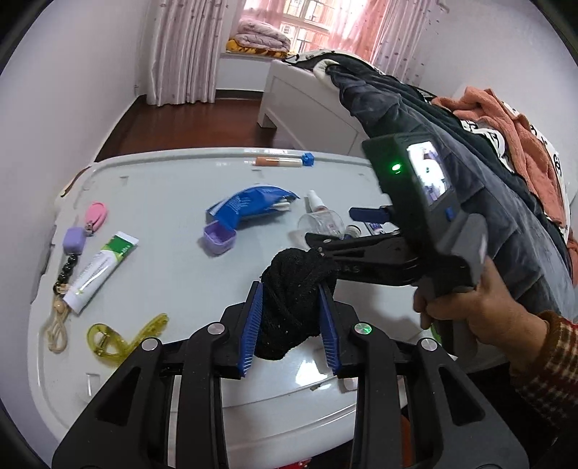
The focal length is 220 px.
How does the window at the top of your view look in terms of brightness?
It is very bright, with daylight coming in through it.

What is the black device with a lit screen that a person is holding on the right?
A hand-held gripper

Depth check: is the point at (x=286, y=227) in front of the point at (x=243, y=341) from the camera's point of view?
No

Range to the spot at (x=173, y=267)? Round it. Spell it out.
Twenty-one centimetres

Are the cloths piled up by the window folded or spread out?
Folded in a stack

